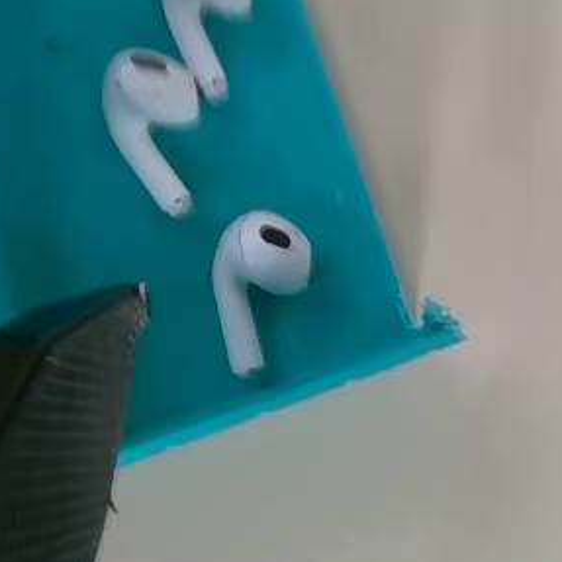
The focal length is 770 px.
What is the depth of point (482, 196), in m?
0.184
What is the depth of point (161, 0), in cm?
17.1
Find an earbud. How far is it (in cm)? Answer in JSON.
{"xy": [147, 87], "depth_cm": 15.4}
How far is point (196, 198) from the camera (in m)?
0.162
